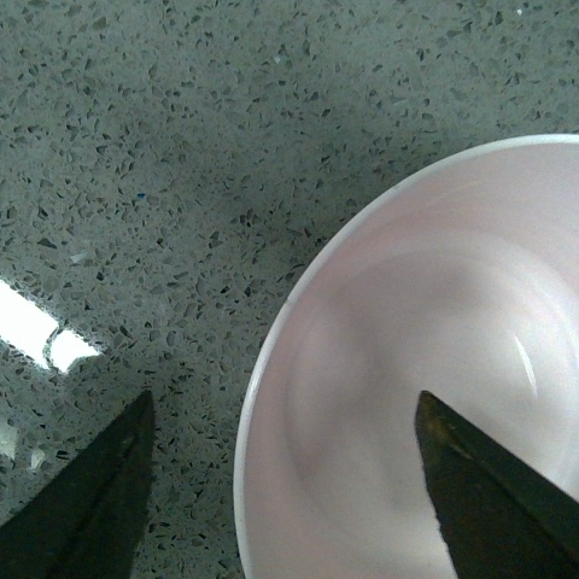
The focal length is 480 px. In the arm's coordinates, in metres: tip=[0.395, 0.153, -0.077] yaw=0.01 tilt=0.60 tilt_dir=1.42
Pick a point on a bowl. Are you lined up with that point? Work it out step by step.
Bowl: pixel (471, 288)
Going straight down, the gripper lands at: (257, 389)
Offset right in the picture ≈ 0.057 m
Offset up in the picture ≈ 0.027 m
Picture right, in the arm's axes = (cos(yaw), sin(yaw)) = (cos(0.01), sin(0.01)) = (1.000, 0.010)
Picture up, in the arm's axes = (-sin(yaw), cos(yaw)) = (-0.010, 1.000)
Move = offset right × picture right + offset up × picture up = 0.057 × (1.000, 0.010) + 0.027 × (-0.010, 1.000) = (0.057, 0.028) m
Target = tip + move = (0.395, 0.153) + (0.057, 0.028) = (0.452, 0.181) m
Length of the move = √(0.057² + 0.028²) = 0.064 m
Lined up (within 0.02 m)? 0.064 ≥ 0.02, so no
